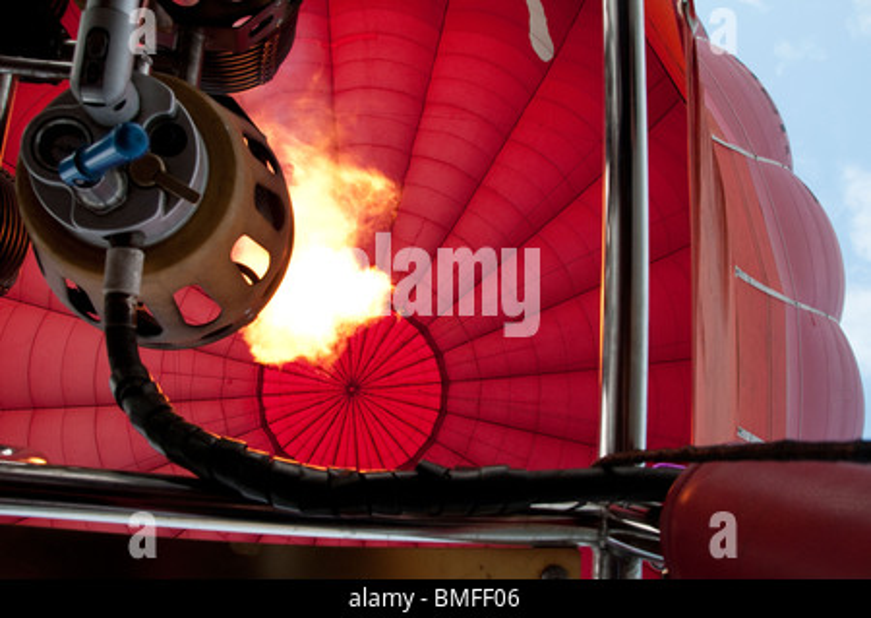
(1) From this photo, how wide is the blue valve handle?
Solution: 3 cm
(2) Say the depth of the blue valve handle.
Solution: 100 cm
